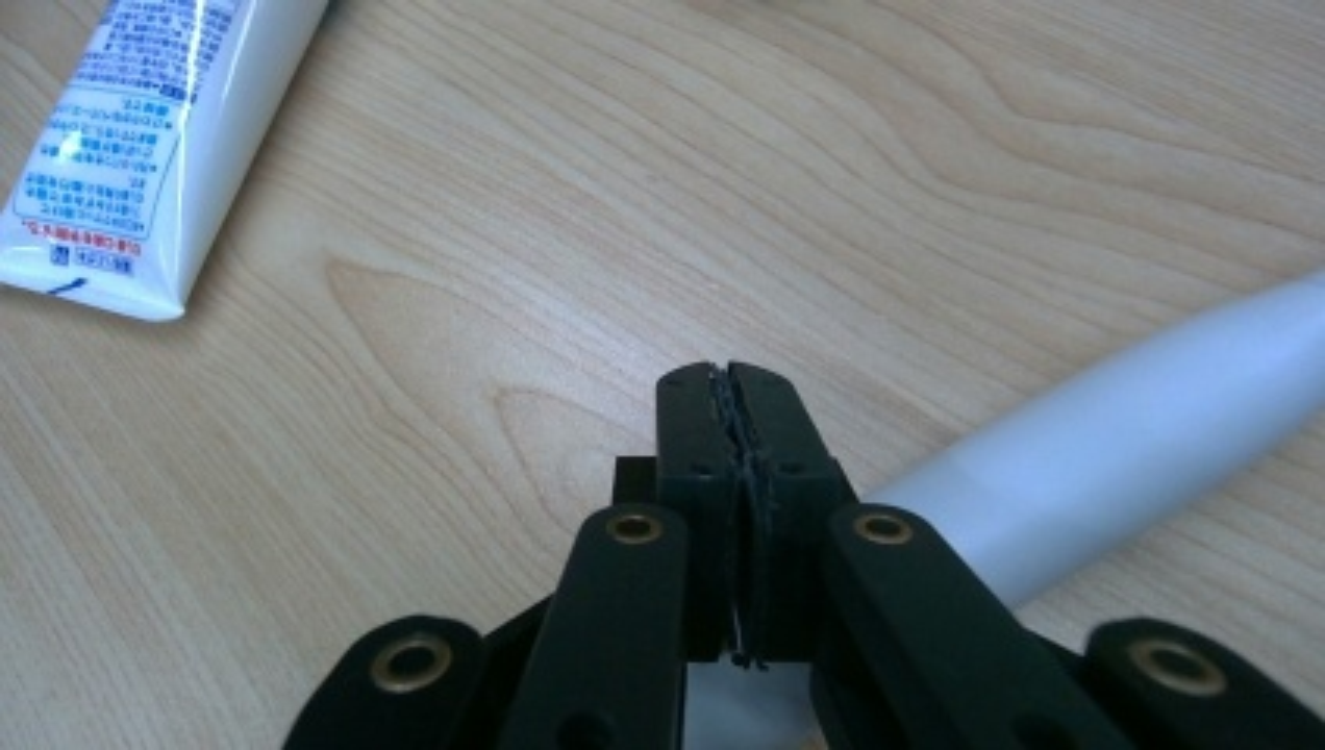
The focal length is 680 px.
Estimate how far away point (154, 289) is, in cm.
15.1
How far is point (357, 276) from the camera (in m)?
0.15
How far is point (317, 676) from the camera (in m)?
0.12
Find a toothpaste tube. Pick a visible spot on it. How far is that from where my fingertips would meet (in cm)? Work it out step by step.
Where the fingertips would meet: pixel (715, 414), depth ≈ 11.2 cm
Toothpaste tube: pixel (129, 179), depth ≈ 15.4 cm
Forward = object depth − fingertip depth = 15.4 − 11.2 = 4.2 cm
Right of the fingertips ≈ -13.0 cm
Down from the fingertips ≈ -5.1 cm
Total distance = √(forward² + right² + down²) = √(4.2² + (-13.0)² + (-5.1)²) = 14.6 cm
